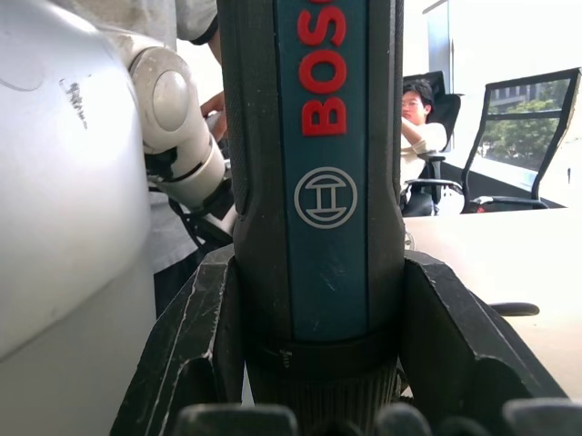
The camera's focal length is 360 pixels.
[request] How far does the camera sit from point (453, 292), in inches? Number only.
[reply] 2.6
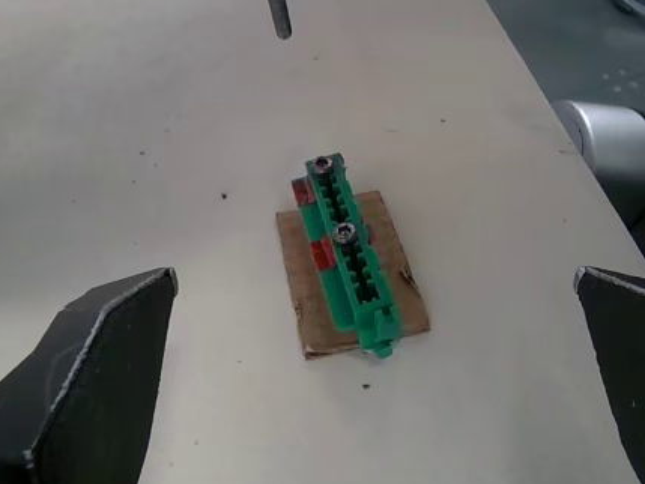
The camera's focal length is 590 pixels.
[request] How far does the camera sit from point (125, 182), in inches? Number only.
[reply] 6.4
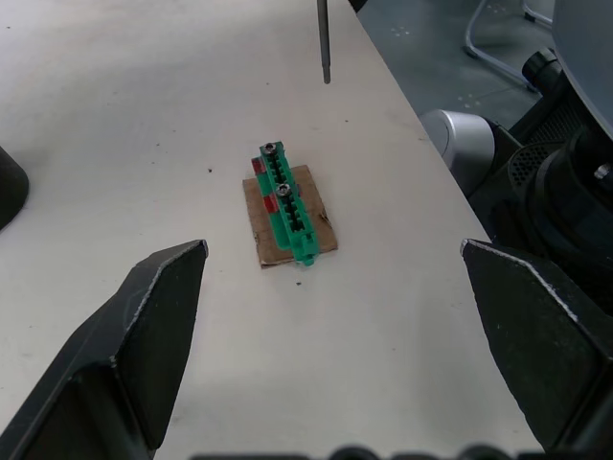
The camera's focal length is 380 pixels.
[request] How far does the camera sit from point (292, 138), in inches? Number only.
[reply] 6.5
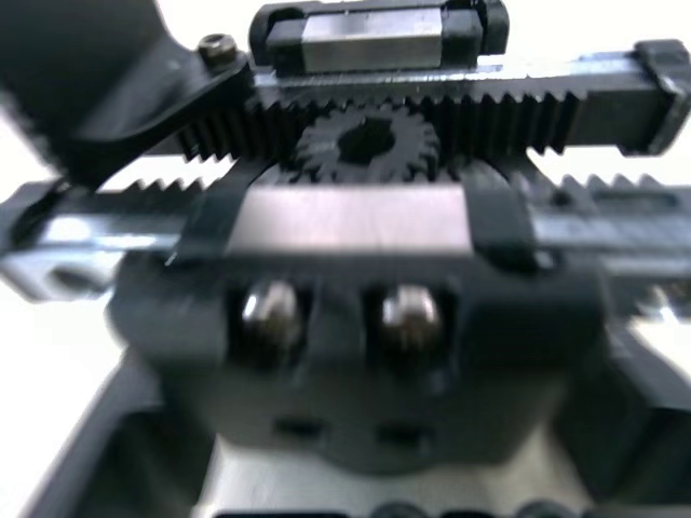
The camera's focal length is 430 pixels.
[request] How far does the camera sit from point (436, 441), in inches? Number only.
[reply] 2.6
